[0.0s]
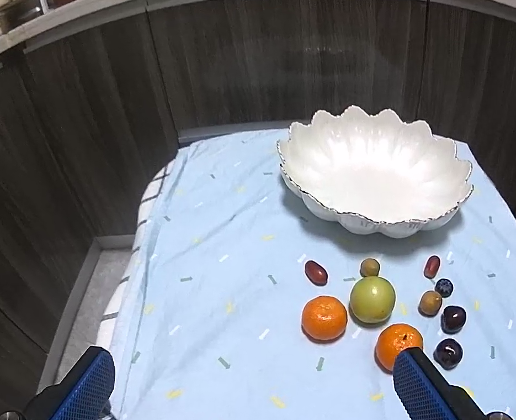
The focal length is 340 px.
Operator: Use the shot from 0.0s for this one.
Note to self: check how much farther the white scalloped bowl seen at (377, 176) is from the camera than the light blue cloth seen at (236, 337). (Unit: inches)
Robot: 7.3 inches.
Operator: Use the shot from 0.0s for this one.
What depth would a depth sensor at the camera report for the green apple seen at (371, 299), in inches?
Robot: 12.4 inches.
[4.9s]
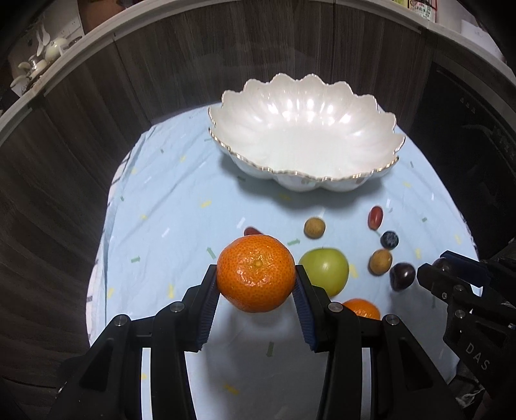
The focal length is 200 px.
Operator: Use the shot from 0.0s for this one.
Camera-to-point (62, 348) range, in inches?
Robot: 31.7 inches.
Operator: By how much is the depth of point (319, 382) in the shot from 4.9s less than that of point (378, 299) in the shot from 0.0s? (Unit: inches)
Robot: 7.3 inches.
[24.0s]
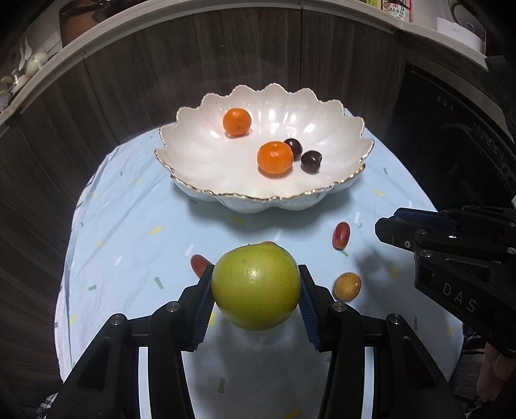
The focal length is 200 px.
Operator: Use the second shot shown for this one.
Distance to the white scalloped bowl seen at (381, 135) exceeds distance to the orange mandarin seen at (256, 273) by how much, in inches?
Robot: 5.9 inches.
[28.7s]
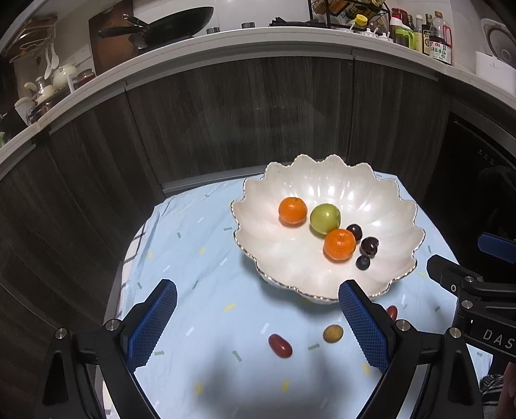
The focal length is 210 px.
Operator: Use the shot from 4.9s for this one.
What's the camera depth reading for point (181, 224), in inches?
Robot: 9.3 inches.
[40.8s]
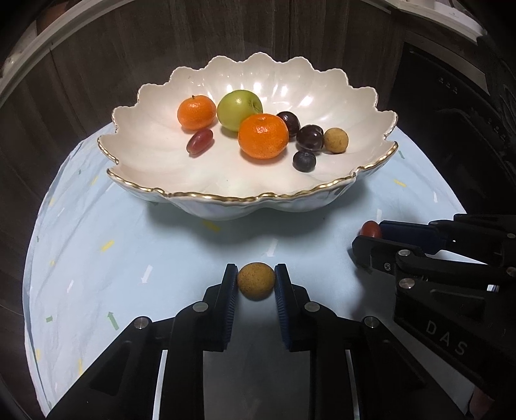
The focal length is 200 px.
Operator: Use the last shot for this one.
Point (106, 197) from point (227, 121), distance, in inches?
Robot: 6.1 inches.
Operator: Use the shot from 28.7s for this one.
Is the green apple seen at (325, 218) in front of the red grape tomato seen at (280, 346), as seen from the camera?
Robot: No.
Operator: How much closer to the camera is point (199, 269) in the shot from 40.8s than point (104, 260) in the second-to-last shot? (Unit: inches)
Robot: 22.9 inches.
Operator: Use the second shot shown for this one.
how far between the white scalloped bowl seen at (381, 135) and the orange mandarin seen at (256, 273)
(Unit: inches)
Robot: 11.6 inches.
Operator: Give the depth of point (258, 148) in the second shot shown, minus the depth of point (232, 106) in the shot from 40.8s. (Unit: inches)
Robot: 4.5 inches.
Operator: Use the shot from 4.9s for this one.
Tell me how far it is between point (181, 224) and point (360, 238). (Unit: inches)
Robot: 8.5 inches.
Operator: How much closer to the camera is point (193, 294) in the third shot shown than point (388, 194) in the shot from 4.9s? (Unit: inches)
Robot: 5.8 inches.
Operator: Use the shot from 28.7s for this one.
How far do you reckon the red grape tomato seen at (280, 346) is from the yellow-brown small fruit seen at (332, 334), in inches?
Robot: 2.4 inches.
